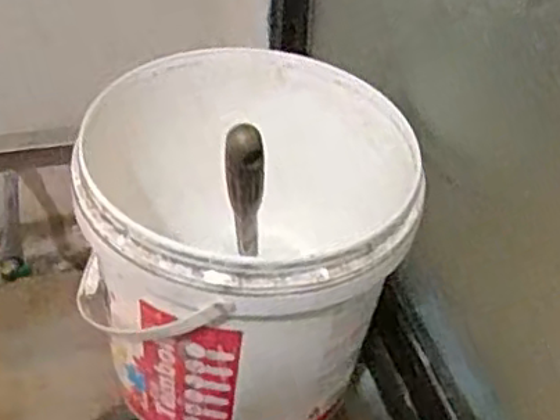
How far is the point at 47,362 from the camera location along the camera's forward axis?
875 mm

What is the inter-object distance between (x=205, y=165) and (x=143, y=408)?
11.23 inches

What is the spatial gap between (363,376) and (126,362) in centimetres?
24.6

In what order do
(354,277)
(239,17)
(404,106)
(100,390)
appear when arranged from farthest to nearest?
1. (239,17)
2. (100,390)
3. (404,106)
4. (354,277)

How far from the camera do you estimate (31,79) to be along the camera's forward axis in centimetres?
133.7

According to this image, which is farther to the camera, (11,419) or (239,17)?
(239,17)

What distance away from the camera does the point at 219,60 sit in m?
0.797

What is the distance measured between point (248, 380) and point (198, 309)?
115 mm

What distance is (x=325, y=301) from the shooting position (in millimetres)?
623

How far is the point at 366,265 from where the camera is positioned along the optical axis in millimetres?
623

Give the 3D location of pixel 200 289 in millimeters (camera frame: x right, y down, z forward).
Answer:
(-61, 60, 599)

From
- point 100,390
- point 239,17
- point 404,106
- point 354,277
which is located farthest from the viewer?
point 239,17

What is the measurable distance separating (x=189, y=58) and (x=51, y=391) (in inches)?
15.11

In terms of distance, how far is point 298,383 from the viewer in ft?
2.389

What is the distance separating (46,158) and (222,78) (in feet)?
0.692

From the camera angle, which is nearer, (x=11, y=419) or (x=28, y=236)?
(x=11, y=419)

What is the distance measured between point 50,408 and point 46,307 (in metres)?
0.131

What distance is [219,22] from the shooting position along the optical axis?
4.144ft

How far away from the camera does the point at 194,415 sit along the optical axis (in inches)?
29.43

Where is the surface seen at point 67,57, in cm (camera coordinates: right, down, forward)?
(-36.3, -26.0, 133.0)

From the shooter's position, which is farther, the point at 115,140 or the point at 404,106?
the point at 115,140

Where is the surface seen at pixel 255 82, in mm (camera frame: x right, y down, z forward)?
(-26, -134, 823)

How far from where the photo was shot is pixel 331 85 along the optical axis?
2.659 ft
